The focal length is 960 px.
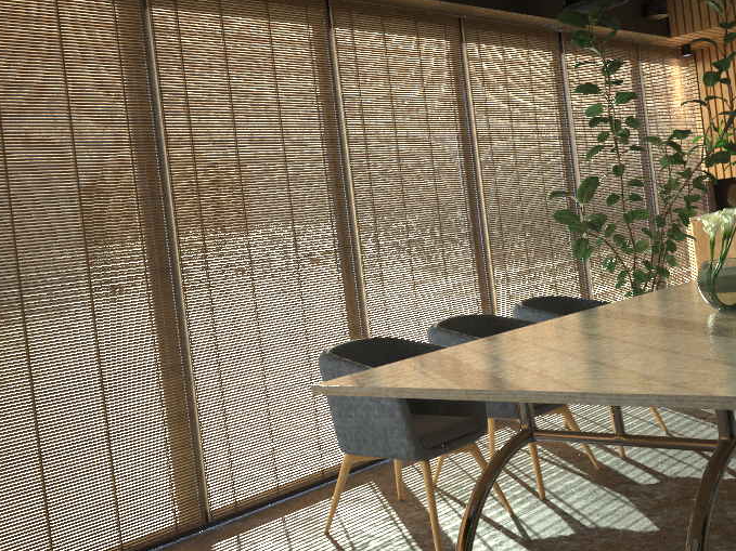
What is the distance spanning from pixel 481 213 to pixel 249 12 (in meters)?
2.56

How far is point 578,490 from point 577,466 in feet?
1.70

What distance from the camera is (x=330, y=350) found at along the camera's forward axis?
493 cm

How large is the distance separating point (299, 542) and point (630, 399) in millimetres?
2448

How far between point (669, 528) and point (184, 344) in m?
2.61

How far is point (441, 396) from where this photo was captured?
338cm

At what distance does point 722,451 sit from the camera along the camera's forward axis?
11.2ft

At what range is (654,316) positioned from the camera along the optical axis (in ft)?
15.6

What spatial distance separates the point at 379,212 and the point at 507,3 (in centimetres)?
214

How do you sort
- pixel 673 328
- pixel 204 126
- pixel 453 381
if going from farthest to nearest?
pixel 204 126, pixel 673 328, pixel 453 381

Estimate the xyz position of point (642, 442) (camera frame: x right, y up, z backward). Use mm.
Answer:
(1034, -629, -3692)

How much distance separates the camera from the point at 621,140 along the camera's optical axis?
26.8ft

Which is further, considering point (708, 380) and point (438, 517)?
point (438, 517)

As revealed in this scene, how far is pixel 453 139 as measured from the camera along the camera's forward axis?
714 cm

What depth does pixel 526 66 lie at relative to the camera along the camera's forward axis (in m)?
7.95

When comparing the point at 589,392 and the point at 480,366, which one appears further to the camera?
the point at 480,366

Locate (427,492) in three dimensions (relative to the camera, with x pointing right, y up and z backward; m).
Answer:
(0.28, -1.02, -4.56)

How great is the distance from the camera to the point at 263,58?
227 inches

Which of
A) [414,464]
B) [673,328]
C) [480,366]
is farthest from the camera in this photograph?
[414,464]

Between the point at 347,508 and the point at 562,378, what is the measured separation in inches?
94.4

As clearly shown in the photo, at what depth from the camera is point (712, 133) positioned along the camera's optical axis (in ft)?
34.3

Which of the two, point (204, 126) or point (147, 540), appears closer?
point (147, 540)

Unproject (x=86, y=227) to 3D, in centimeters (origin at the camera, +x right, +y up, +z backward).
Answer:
(-142, 24, -479)
